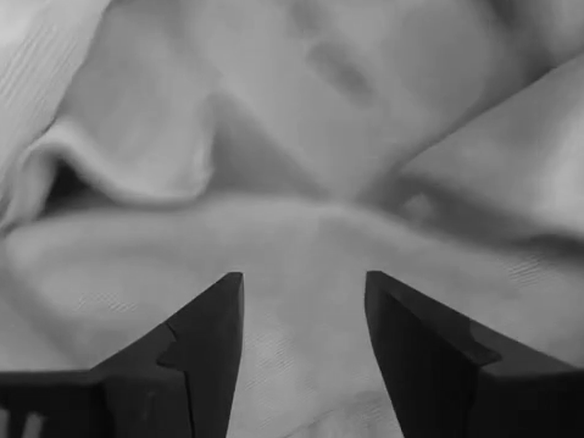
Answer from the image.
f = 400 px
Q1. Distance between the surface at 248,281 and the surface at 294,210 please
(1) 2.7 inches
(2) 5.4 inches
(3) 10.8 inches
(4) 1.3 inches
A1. 4

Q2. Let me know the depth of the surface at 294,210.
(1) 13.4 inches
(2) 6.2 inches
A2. 2

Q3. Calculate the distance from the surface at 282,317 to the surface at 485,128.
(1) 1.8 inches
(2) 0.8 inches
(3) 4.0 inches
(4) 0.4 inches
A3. 3

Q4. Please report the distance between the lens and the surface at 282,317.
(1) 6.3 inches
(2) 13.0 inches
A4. 1

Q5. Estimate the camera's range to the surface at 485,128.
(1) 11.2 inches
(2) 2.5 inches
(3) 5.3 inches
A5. 3

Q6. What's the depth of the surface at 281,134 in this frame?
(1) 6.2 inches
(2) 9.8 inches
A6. 1

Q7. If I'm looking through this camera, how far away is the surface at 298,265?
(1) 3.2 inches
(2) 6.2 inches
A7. 2

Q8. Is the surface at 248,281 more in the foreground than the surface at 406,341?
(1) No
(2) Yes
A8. 1

